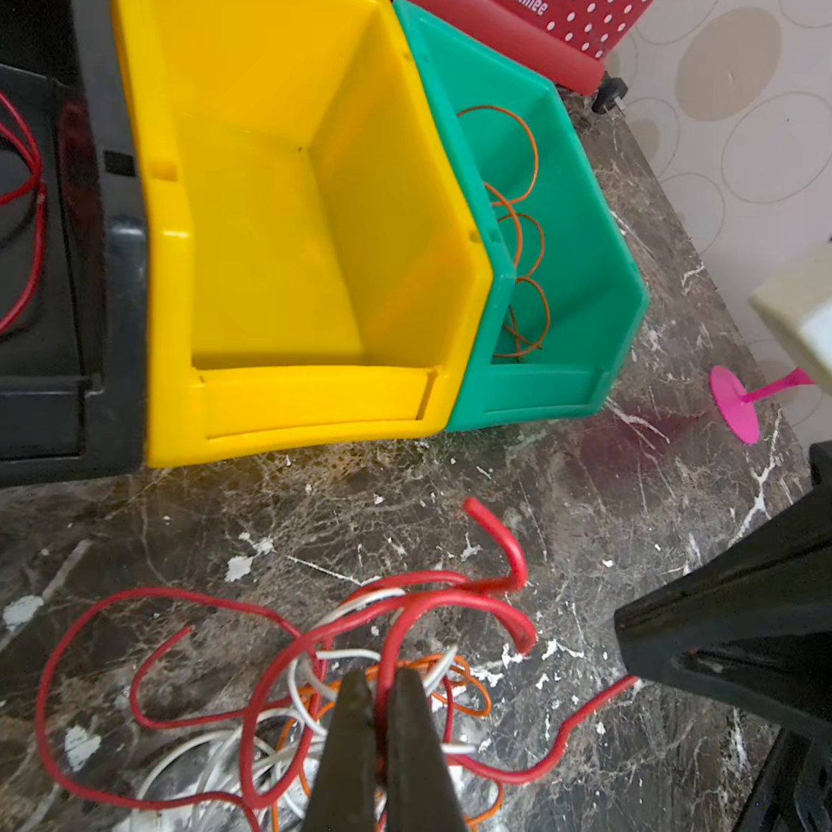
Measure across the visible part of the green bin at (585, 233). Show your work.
Real size ≈ 18.3 cm
Edge pixels: (509, 60), (554, 418)
Apparent size = √((554 − 509)² + (418 − 60)²) = 361 px
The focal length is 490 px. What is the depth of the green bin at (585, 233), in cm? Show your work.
Distance from the camera = focal length × real size ÷ apparent size = 490 × 18.3 ÷ 361 = 24.8 cm
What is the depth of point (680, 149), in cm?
62.2
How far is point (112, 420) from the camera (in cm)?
13.2
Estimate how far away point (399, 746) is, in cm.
7.5
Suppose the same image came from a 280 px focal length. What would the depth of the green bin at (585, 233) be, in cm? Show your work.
Distance from the camera = focal length × real size ÷ apparent size = 280 × 18.3 ÷ 361 = 14.2 cm
